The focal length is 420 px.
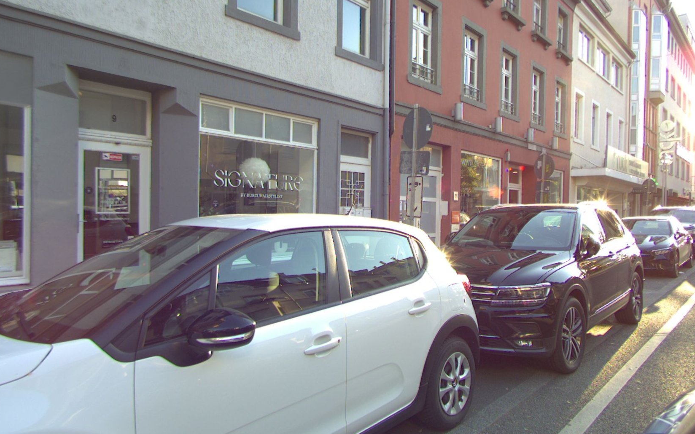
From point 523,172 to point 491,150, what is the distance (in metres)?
3.74

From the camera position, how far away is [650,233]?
11.1m

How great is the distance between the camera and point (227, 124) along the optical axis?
6.58 metres

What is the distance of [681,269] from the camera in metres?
11.8

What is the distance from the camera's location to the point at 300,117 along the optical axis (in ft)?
24.8

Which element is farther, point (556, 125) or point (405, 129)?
point (556, 125)

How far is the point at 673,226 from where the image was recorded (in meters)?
11.2

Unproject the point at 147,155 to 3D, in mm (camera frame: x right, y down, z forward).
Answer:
(-2983, -881, 6125)

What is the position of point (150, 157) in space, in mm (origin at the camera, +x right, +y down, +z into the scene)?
(-2954, -861, 6146)

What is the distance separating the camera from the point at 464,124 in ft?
37.1

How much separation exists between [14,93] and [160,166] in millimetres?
1804

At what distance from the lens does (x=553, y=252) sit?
4.35 metres

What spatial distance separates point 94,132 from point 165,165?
99 cm

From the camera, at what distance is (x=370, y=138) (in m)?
9.00

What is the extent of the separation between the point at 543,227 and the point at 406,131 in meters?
2.72

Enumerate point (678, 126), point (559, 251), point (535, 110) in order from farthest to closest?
point (678, 126), point (535, 110), point (559, 251)

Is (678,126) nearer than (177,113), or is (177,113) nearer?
(177,113)

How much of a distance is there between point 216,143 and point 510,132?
348 inches

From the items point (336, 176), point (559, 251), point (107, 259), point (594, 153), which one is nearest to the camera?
point (107, 259)

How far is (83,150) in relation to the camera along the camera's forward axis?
553 cm

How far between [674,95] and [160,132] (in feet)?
135

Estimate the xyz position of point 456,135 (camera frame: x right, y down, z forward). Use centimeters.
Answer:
(287, -208, 1120)
